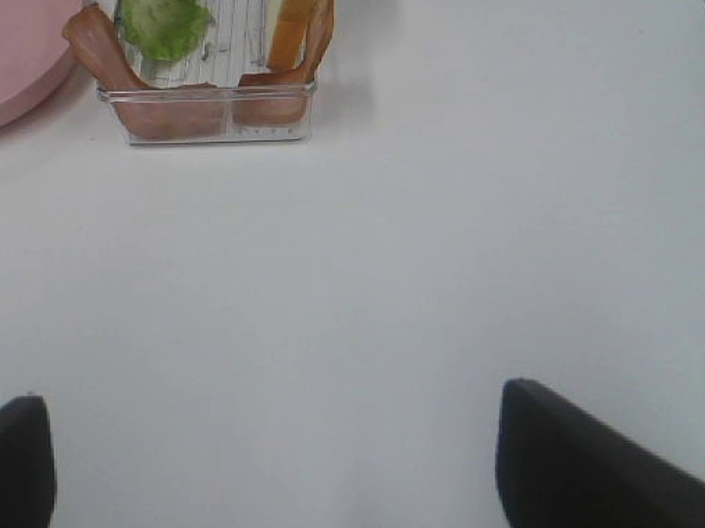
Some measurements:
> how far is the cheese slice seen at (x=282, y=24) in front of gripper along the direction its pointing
Roughly 35.5 centimetres ahead of the tips.
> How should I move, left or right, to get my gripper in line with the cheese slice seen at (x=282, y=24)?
Going by the photo, right.
